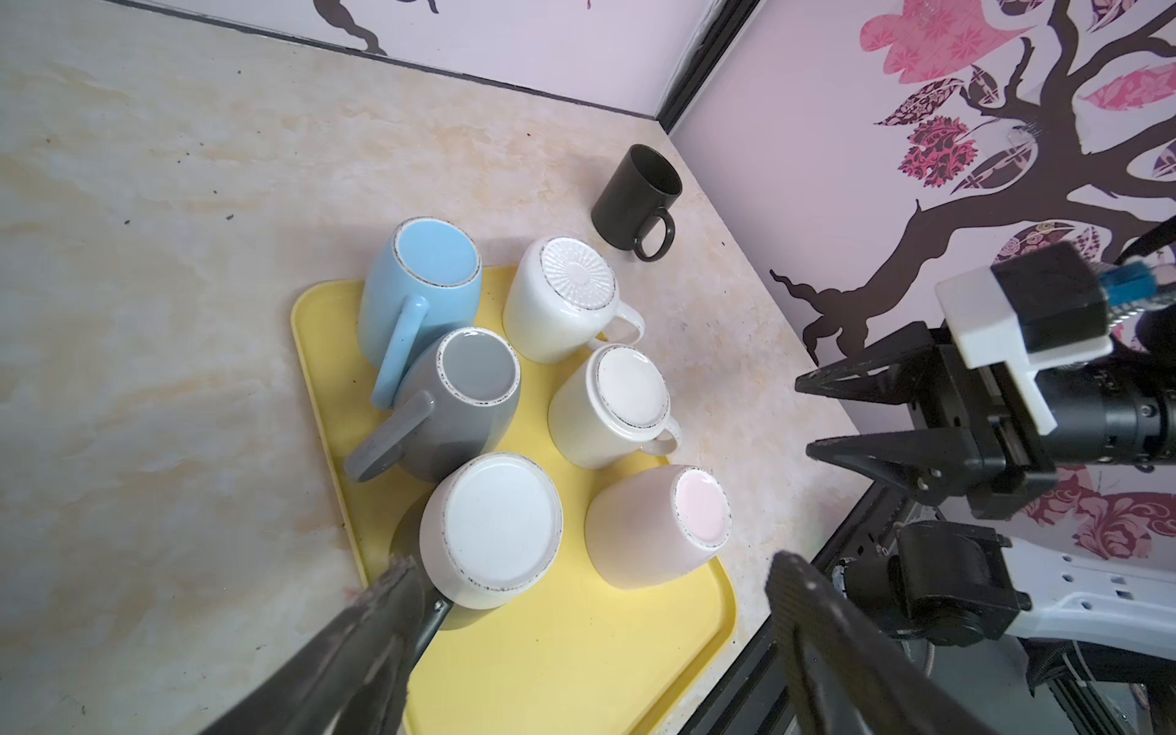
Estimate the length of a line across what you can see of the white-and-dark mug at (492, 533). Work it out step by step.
Physical size ≈ 6.8 cm
Opposite edges: (453, 472), (528, 589)
Apparent size = √((528 - 453)² + (589 - 472)²) = 139 px
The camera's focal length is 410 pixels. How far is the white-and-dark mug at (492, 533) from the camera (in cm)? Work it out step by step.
Depth = focal length × physical size / apparent size = 410 × 6.8 / 139 = 20.1 cm
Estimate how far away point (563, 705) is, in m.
0.280
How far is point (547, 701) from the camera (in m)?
0.277
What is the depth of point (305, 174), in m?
0.373
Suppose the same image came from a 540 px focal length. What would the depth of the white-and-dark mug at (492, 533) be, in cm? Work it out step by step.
Depth = focal length × physical size / apparent size = 540 × 6.8 / 139 = 26.4 cm
